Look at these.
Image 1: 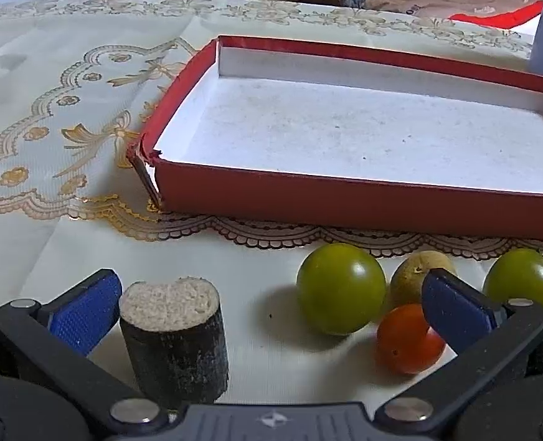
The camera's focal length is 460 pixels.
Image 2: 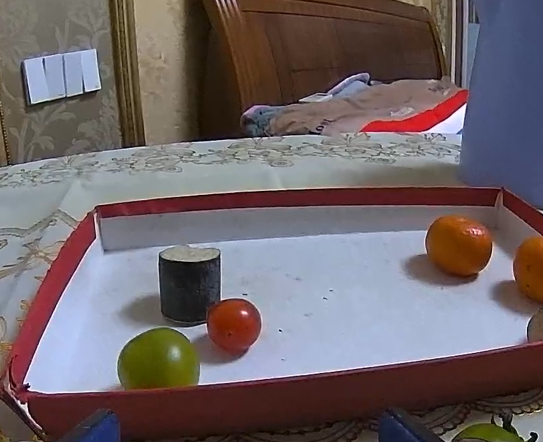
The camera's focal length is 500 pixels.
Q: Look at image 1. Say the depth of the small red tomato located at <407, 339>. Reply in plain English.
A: The small red tomato located at <407, 339> is at a depth of 6.1 in.
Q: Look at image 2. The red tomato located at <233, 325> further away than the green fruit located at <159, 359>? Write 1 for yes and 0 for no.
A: 1
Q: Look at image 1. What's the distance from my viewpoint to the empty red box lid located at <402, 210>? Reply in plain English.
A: Relative to the camera, the empty red box lid located at <402, 210> sits at a depth of 8.4 in.
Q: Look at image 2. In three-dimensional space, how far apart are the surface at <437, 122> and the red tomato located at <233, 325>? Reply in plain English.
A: The real-world distance between the surface at <437, 122> and the red tomato located at <233, 325> is approximately 52.9 in.
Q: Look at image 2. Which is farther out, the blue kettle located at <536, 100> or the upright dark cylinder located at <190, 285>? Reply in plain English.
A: Comparing the blue kettle located at <536, 100> with the upright dark cylinder located at <190, 285>, the object at greater depth is the blue kettle.
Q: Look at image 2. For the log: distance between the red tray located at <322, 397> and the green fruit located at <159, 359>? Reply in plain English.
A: In the real scene, the red tray located at <322, 397> and the green fruit located at <159, 359> are separated by 2.6 in, point to point.
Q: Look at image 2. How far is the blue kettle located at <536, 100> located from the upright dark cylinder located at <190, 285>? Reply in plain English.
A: Taking depth into account, the blue kettle located at <536, 100> and the upright dark cylinder located at <190, 285> are 14.7 in apart.
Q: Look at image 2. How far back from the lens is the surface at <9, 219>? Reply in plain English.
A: The surface at <9, 219> is at a depth of 16.5 in.
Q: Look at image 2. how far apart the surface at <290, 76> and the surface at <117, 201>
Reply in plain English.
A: A straight line from the surface at <290, 76> to the surface at <117, 201> would be 42.0 in long.
